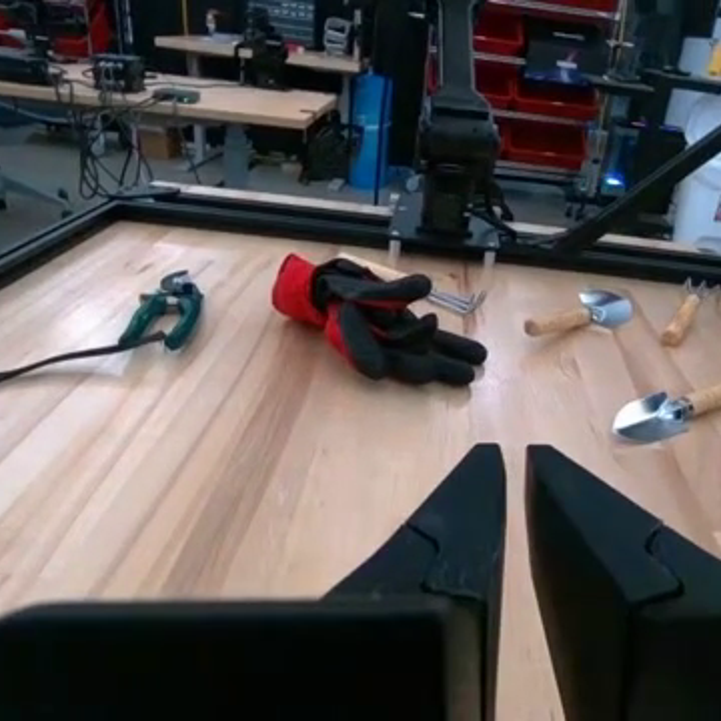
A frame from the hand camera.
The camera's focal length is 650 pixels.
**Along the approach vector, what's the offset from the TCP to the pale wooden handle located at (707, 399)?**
0.347 meters.

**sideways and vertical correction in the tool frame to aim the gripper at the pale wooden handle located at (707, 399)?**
Right: 0.174 meters, then down: 0.131 meters.

